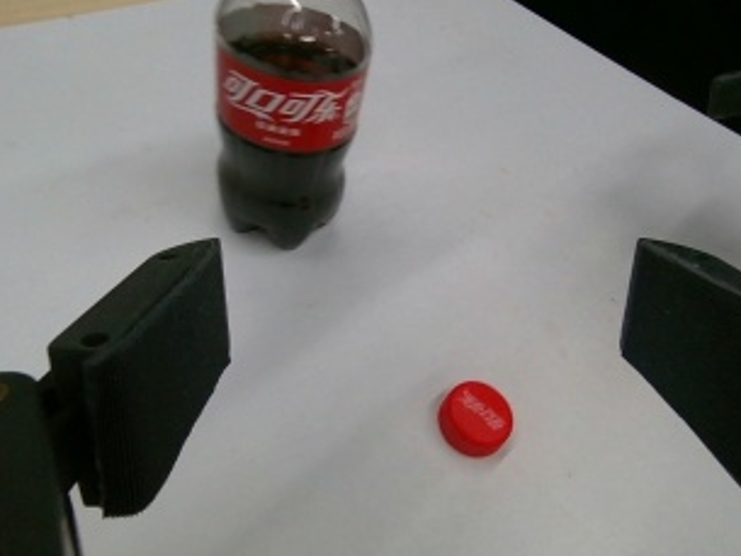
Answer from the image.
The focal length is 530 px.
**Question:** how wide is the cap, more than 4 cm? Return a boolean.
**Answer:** false

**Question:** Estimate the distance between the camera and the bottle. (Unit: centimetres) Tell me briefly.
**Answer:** Close to 20.0 cm.

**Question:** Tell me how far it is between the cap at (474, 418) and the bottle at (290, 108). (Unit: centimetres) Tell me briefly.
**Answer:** It's about 14.4 cm.

